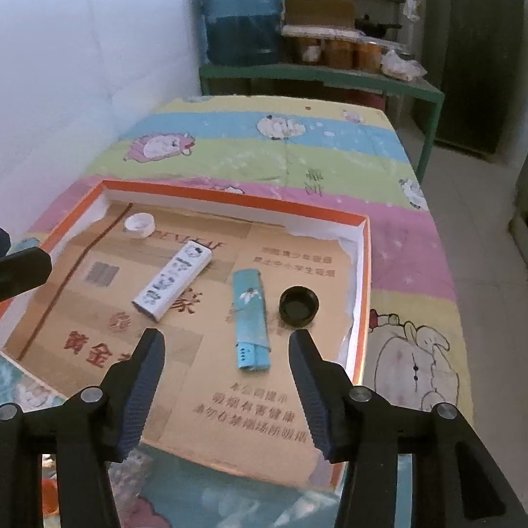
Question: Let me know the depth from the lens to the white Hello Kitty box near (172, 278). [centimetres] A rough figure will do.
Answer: The camera is 24 cm from the white Hello Kitty box near (172, 278).

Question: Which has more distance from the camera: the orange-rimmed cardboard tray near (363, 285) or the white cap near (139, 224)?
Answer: The white cap sits farther back.

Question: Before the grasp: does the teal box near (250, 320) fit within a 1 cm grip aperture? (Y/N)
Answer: N

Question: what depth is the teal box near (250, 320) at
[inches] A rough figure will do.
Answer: Maybe 8 in.

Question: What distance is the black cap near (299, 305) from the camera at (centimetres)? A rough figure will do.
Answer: Depth: 23 cm.

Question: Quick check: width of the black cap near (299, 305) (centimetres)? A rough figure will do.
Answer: Best guess: 3 cm.

